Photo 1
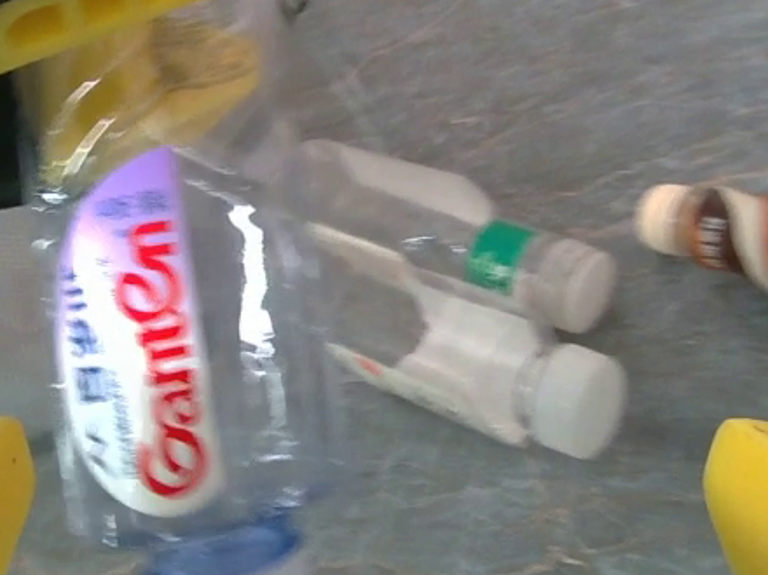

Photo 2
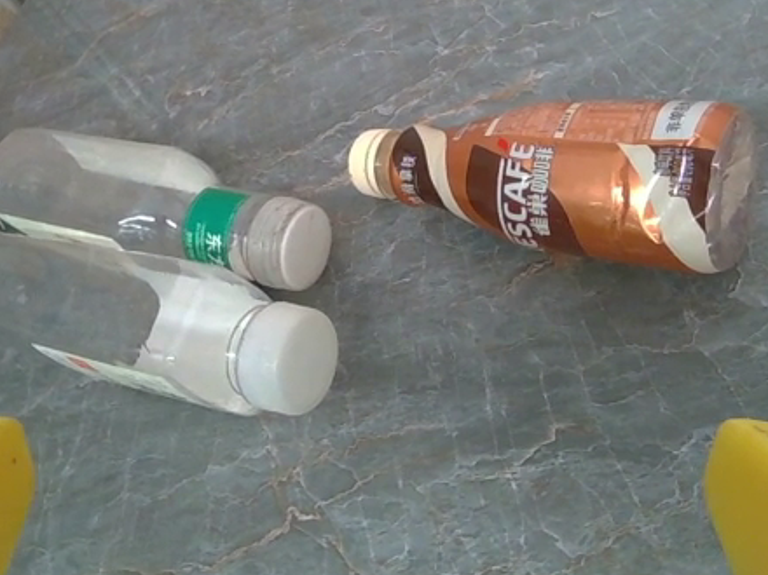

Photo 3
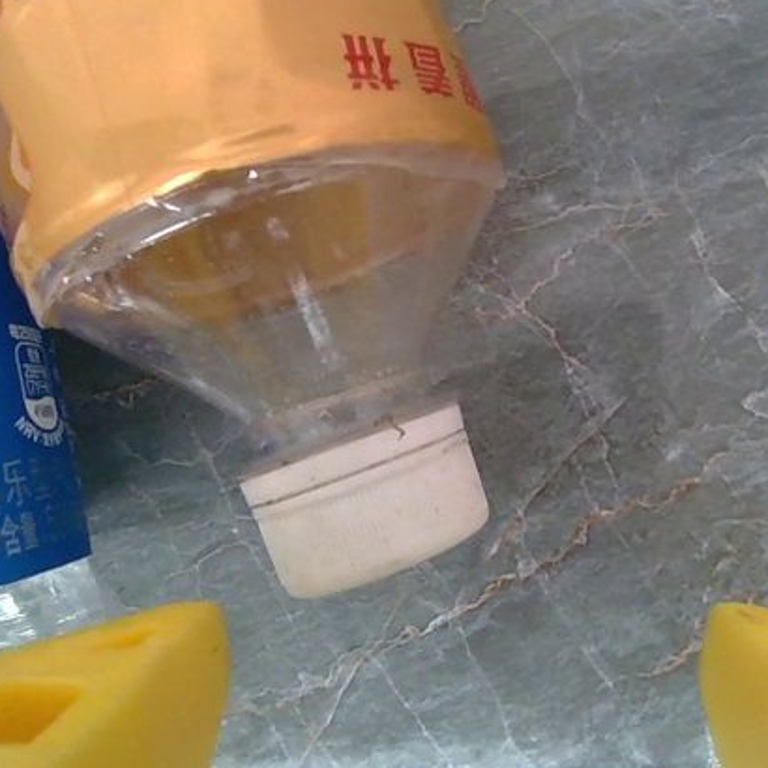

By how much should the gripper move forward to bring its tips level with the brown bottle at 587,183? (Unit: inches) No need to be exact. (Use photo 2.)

6

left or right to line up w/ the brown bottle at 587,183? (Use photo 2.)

right

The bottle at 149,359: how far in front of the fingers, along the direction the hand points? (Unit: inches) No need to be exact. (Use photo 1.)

1

